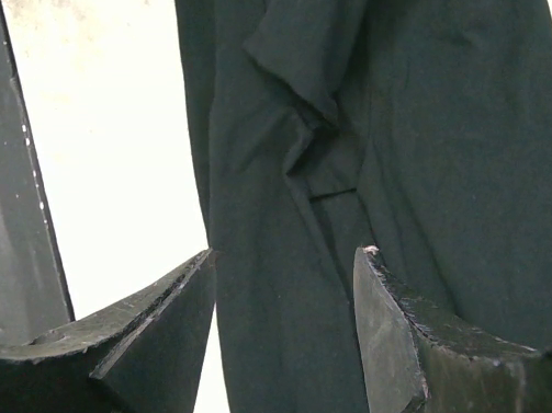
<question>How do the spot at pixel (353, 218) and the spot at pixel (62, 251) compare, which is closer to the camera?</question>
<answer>the spot at pixel (353, 218)</answer>
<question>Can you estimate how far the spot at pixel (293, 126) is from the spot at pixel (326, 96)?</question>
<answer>2.9cm</answer>
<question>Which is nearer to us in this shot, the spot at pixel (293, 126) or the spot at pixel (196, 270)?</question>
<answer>the spot at pixel (196, 270)</answer>
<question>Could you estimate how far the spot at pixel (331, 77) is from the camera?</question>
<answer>28.4cm</answer>
